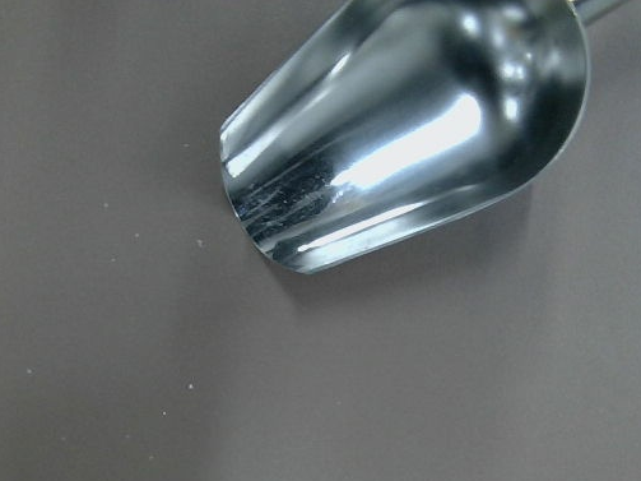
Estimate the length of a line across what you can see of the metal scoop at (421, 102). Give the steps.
True span: about 14.8 cm
Opposite edges: (224, 177), (585, 40)
Apparent span = sqrt((585 - 224)^2 + (177 - 40)^2) = 386 px
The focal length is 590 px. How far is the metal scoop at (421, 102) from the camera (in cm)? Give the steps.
Distance from the camera = focal length * true span / apparent span = 590 * 14.8 / 386 = 22.6 cm
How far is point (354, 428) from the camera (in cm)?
25.8
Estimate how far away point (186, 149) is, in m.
0.257
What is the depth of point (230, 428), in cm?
25.7
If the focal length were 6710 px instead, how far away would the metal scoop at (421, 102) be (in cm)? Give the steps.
Distance from the camera = focal length * true span / apparent span = 6710 * 14.8 / 386 = 257.3 cm
